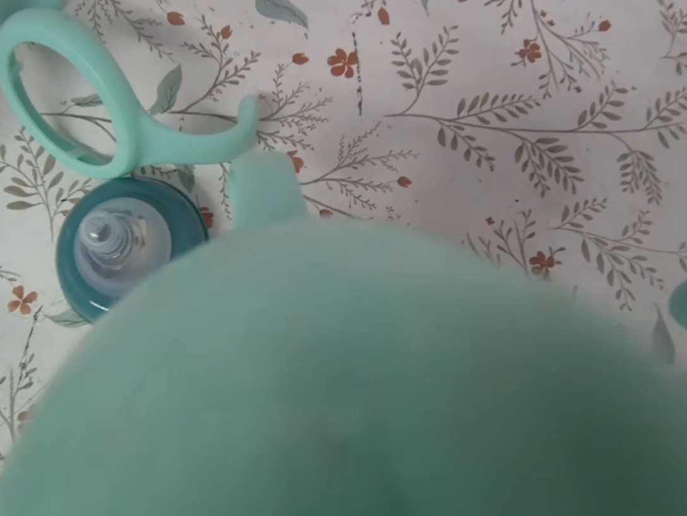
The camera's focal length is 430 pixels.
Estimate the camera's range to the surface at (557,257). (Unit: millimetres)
238 millimetres
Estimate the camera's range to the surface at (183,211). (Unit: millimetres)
183 millimetres
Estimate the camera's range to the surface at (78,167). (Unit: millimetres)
181 millimetres
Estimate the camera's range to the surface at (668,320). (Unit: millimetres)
245 millimetres
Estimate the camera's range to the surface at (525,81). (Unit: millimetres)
251 millimetres
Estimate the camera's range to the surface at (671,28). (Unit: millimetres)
278 millimetres
